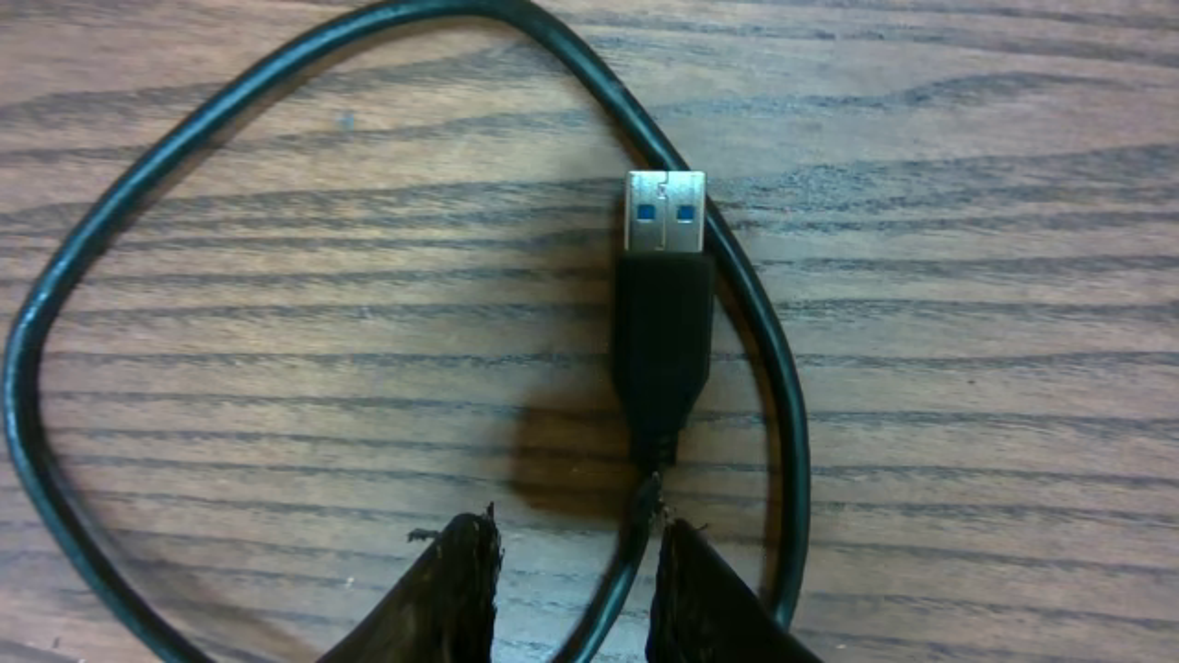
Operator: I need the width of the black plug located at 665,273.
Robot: 1.6cm
